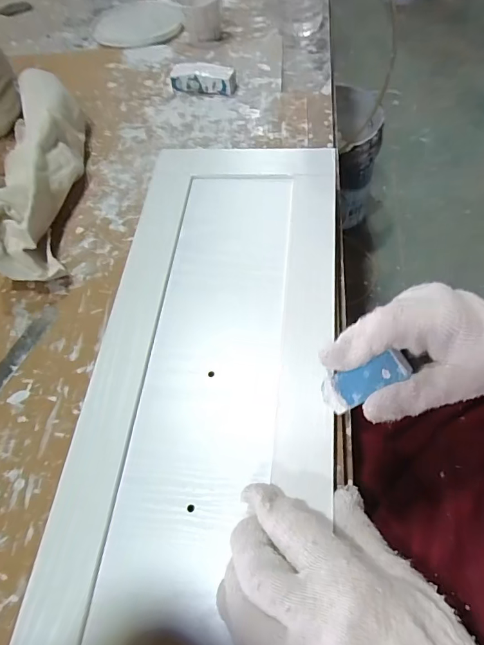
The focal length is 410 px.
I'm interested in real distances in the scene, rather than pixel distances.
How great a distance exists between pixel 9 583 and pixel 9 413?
0.12 meters

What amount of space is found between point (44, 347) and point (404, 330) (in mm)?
279

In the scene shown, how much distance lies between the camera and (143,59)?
1.858ft

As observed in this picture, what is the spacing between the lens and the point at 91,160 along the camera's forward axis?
0.47 m

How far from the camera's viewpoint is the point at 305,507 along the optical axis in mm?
243

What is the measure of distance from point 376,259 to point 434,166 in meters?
0.53

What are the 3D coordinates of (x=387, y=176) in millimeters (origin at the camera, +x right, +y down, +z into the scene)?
(544, -533, 1553)

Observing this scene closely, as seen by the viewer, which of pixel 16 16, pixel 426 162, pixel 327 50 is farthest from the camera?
pixel 426 162

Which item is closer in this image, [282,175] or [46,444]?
[46,444]

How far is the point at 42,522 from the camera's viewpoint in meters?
0.27

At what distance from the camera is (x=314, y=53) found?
1.777ft

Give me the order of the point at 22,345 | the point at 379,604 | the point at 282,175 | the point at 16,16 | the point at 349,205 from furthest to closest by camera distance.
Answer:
the point at 349,205 > the point at 16,16 > the point at 282,175 > the point at 22,345 > the point at 379,604

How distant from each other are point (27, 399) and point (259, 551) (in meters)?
0.22

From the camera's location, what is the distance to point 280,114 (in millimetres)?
479

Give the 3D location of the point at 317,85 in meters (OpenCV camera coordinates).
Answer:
(0.091, -0.275, 0.507)

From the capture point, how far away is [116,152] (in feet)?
1.55

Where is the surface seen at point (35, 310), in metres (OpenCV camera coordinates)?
(-0.175, -0.008, 0.369)

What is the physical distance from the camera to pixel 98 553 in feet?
0.84

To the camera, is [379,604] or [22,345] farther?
[22,345]

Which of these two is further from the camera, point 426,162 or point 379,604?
point 426,162

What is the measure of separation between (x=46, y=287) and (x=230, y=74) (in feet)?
1.04

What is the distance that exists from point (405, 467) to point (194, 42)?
58.6 cm

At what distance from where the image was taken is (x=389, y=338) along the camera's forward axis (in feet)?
0.76
